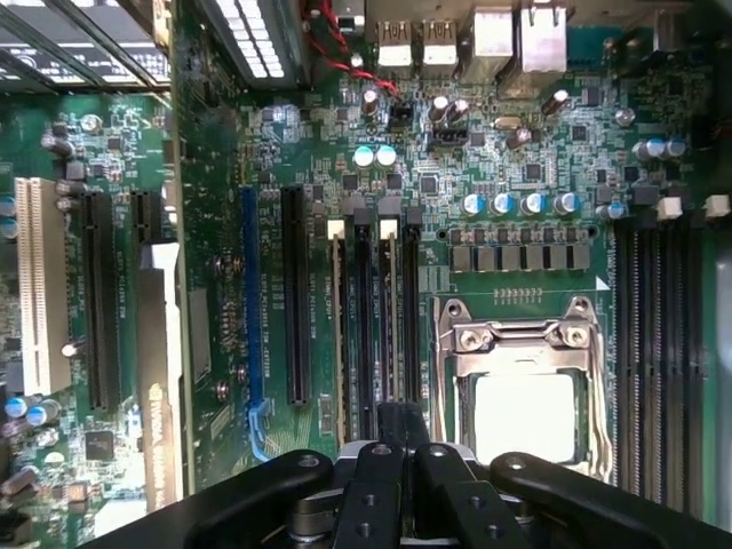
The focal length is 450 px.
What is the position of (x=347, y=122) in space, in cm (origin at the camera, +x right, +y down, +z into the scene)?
(-0.8, -6.7, 19.1)

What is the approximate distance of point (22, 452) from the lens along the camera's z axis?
0.622 feet

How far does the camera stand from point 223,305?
0.153 meters

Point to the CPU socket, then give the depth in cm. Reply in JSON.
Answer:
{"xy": [525, 379], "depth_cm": 19.1}

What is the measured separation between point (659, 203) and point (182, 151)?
182mm

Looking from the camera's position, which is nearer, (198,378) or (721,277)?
(198,378)

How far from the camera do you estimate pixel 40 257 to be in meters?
0.175

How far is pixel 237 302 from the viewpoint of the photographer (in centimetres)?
16.9

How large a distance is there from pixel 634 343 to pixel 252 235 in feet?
0.568

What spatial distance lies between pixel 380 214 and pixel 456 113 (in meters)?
0.052

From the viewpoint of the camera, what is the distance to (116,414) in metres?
0.192

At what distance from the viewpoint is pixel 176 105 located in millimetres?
119

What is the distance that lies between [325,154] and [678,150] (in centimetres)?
15.1

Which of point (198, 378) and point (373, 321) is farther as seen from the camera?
point (373, 321)

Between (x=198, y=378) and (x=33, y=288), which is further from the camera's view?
(x=33, y=288)

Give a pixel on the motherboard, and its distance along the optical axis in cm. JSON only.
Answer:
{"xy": [526, 172], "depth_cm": 19.4}

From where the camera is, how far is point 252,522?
0.086m

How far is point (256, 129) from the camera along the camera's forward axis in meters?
0.190

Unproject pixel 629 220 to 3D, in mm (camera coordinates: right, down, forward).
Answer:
(114, -26, 192)
